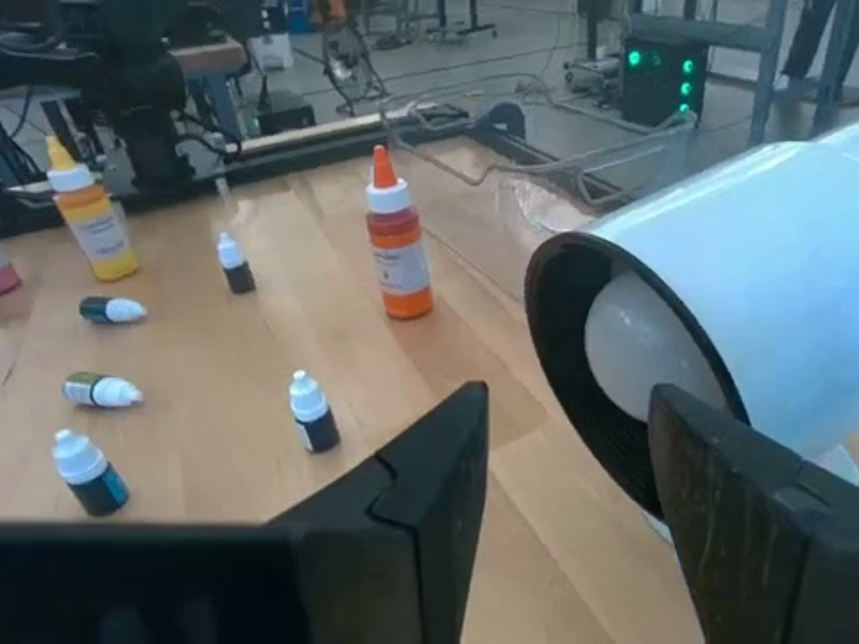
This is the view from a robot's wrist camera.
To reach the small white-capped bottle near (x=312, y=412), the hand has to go left.
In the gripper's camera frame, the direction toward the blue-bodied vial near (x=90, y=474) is down.
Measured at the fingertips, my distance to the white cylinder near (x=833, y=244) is 0.104 m.
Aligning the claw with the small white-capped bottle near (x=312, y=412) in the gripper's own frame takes 0.113 m left and 0.090 m down.
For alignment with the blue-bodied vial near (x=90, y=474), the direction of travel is left.
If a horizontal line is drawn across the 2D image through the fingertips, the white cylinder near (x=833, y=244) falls above it.
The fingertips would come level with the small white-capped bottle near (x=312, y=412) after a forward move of 0.161 m.
